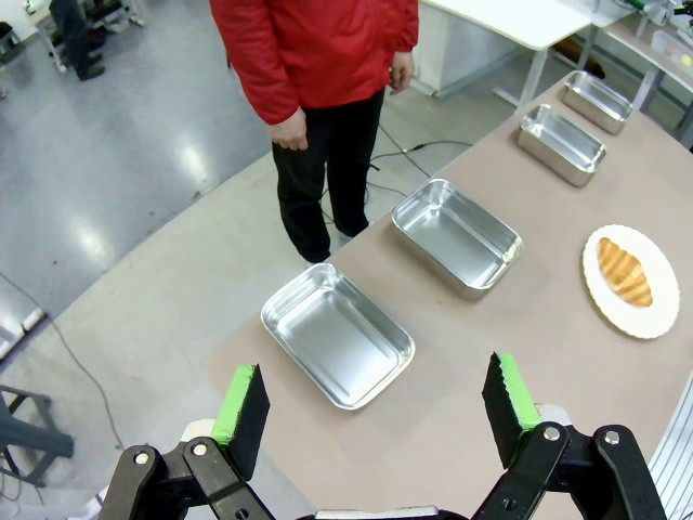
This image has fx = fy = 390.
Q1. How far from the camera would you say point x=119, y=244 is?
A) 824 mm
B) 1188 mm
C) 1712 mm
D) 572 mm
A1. C) 1712 mm

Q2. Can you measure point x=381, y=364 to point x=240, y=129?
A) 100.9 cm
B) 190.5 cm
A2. B) 190.5 cm

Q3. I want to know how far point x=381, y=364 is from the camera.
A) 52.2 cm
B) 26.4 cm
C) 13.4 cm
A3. A) 52.2 cm

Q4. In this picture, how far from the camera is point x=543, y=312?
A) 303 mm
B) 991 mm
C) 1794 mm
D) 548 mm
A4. D) 548 mm

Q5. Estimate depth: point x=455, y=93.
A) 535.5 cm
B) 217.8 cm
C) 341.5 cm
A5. B) 217.8 cm

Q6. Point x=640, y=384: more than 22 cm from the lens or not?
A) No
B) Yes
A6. B) Yes

